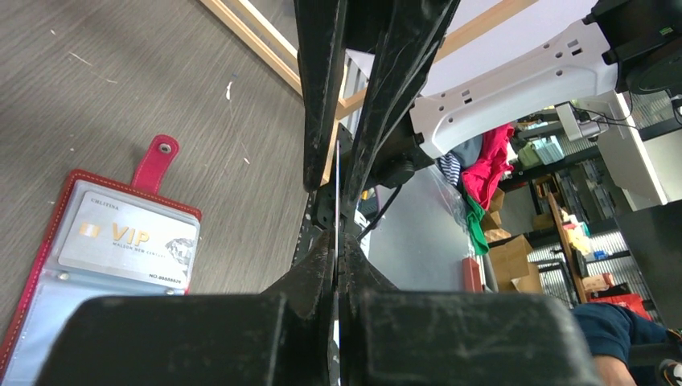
distance from camera to the point at column 564, row 232, in centimeters?
257.1
What's the length of the vector from the point at column 207, row 199 to the point at column 184, row 276, in centimeters?
8.4
Find the distance between the point at column 166, row 140 and the camera. [centimeters]
28.5
I'd like to know how much farther the point at column 184, row 276 is than the point at column 354, row 292 from where the camera is. [centimeters]
20.0
Estimate how far from the lens the point at column 582, row 158 is. [centimeters]
433.5
